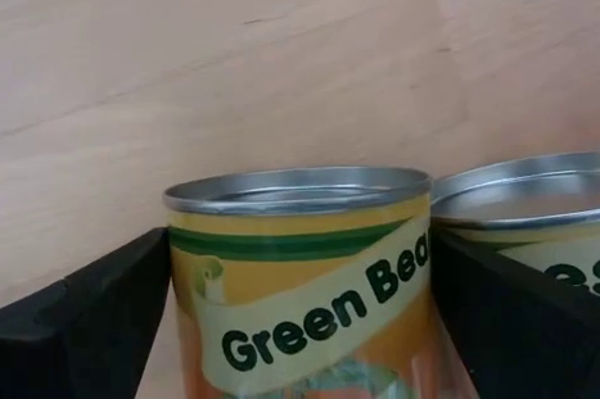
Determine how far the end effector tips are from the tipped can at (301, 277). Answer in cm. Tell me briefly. From the fingertips, the distance to the tipped can at (301, 277) comes to 3 cm.
